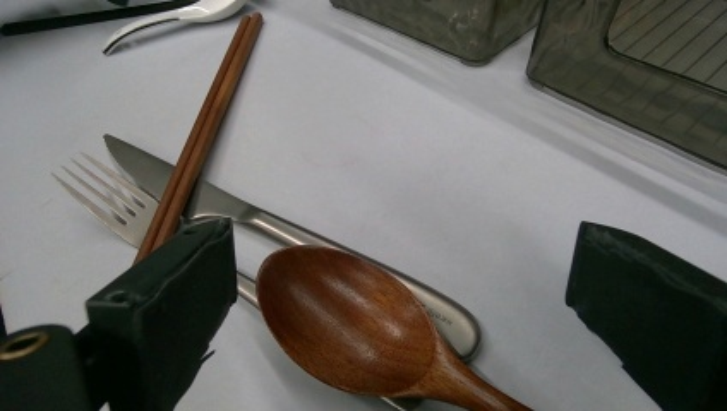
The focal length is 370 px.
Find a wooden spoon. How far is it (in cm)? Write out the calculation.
Pixel: (343, 315)
Opposite edges: (342, 389), (425, 307)
Size in the image = √((425 - 342)² + (389 - 307)²) = 117 px
Real size ≈ 3.6 cm
Depth = focal length · real size / size in the image = 370 · 3.6 / 117 = 11.4 cm
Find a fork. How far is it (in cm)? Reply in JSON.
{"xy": [103, 197], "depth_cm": 19.9}
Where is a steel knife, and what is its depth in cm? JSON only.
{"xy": [258, 220], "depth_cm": 16.9}
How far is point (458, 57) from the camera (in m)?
0.224
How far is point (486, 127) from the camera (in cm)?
19.0
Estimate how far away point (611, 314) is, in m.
0.075
